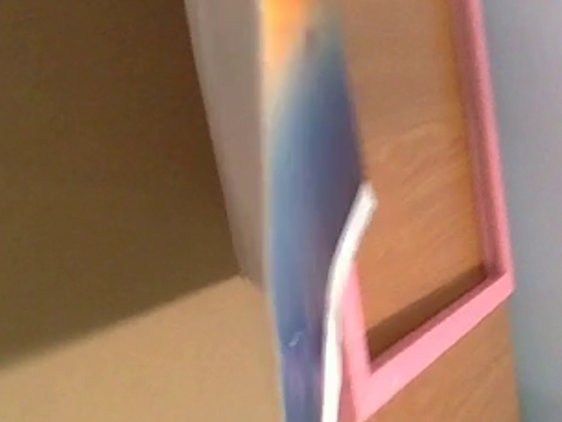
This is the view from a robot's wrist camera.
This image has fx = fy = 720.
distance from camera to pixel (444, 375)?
It's about 53.9 centimeters away.
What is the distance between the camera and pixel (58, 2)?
That's 25.8 centimeters.
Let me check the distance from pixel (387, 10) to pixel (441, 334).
approx 23.3 centimeters
